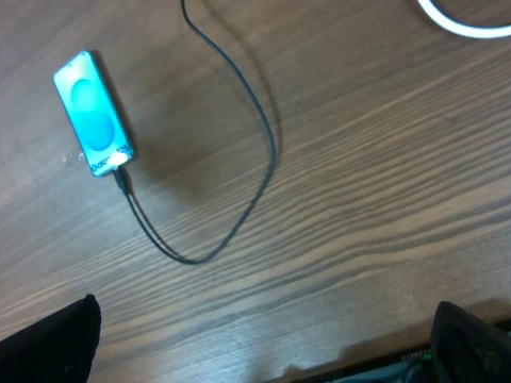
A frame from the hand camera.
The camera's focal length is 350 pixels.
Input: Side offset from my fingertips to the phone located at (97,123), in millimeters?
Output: Around 209 mm to the left.
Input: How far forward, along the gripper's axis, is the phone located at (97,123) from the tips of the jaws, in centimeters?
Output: 34.4 cm.
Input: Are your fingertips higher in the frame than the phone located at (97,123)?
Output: No.
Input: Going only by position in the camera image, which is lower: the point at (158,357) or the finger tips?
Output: The point at (158,357) is lower in the camera image.
